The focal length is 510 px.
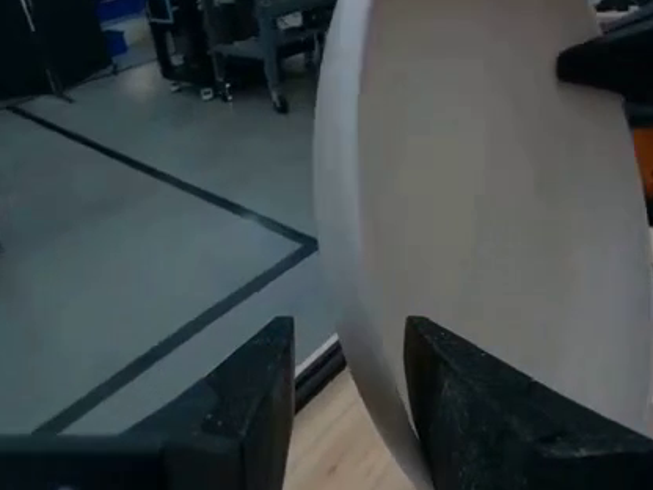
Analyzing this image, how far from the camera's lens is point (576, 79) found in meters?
0.212

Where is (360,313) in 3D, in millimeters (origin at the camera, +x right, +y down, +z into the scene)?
(7, 13, 100)

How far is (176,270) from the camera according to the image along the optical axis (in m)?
2.184

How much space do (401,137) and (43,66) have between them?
16.217ft

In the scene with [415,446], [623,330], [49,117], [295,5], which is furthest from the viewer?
[49,117]

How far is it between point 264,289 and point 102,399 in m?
0.724

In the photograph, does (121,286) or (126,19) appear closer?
(121,286)

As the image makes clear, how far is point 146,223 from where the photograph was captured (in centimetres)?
253.5

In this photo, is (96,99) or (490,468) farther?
(96,99)

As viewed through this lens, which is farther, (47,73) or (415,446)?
(47,73)

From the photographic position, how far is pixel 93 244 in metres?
2.387

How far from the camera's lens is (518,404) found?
68 millimetres

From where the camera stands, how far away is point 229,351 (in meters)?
1.770

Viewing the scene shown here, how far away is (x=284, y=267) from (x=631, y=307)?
197.7cm

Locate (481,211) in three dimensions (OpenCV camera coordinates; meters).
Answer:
(0.055, -0.012, 0.182)

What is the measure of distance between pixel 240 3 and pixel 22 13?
1814mm

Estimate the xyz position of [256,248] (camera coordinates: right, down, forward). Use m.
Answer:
(-0.319, 0.019, 2.298)

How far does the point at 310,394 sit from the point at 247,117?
344.5 centimetres

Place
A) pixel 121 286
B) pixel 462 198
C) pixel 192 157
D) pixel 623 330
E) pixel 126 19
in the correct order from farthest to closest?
1. pixel 126 19
2. pixel 192 157
3. pixel 121 286
4. pixel 623 330
5. pixel 462 198

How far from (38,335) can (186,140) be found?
186.8cm

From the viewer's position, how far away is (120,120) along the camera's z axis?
3860 mm

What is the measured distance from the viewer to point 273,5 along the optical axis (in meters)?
3.510

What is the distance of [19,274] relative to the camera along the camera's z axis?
2.213 m
